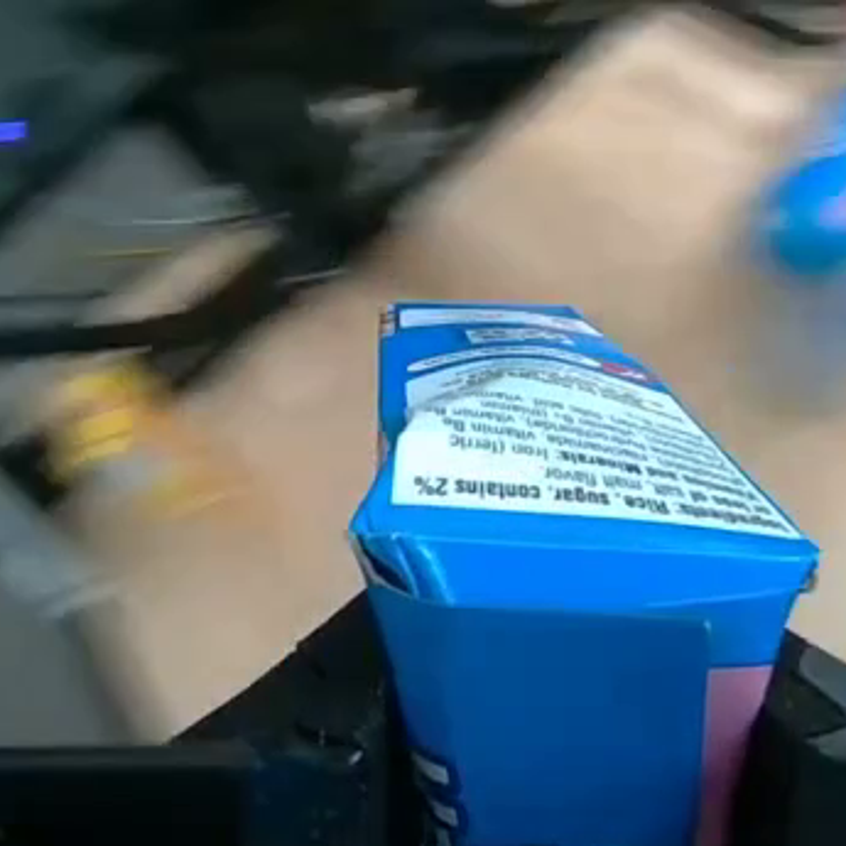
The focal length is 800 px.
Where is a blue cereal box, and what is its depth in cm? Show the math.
Position in the image: (589, 567)
Edge pixels: (371, 593), (795, 593)
Span in the image = 795 − 371 = 424 px
True span ≈ 3.6 cm
Depth = focal length × true span / span in the image = 800 × 3.6 / 424 = 6.8 cm
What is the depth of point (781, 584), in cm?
6.6
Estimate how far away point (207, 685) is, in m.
0.580
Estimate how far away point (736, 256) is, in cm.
42.5
